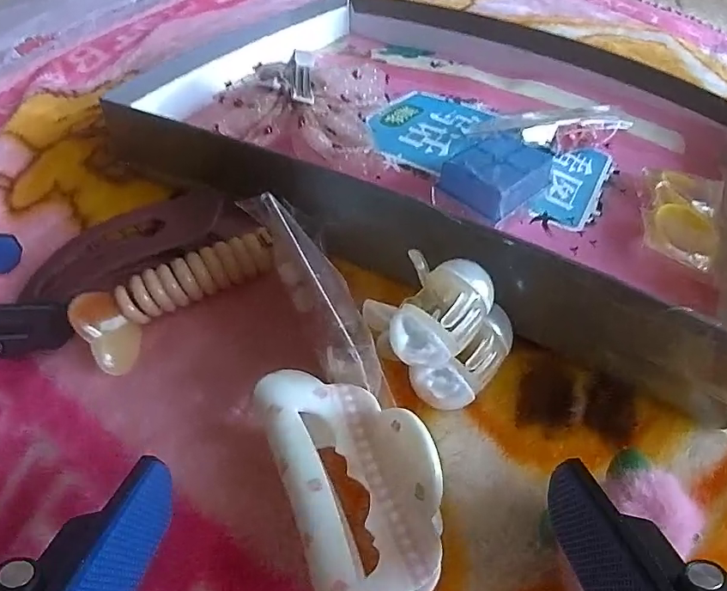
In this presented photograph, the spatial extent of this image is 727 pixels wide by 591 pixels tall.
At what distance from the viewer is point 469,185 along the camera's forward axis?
0.19 meters

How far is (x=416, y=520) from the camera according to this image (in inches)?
4.42

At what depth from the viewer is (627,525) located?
0.08m

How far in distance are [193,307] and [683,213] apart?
20.7cm

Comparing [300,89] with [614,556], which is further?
[300,89]

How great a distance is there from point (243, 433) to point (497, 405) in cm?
8.0

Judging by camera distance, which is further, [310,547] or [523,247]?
[523,247]

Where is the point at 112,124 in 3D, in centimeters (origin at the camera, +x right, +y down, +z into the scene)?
(-12.2, -8.5, 22.7)

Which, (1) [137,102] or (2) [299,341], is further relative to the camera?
(1) [137,102]

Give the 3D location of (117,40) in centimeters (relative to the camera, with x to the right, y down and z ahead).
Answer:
(-22.8, -24.1, 41.4)

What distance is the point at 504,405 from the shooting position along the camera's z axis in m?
0.16

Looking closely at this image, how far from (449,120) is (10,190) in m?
0.24

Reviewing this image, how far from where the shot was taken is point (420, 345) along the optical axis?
0.456 feet

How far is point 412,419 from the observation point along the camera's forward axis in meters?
0.12

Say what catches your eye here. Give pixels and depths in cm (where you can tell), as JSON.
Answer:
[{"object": "brown clip", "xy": [132, 241], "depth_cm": 18.8}, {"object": "peach coil clip", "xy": [185, 285], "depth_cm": 17.9}, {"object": "clear packet", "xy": [323, 285]}]

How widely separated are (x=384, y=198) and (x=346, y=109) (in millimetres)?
94

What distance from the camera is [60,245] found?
21.6cm

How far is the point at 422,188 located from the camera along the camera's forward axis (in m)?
0.22
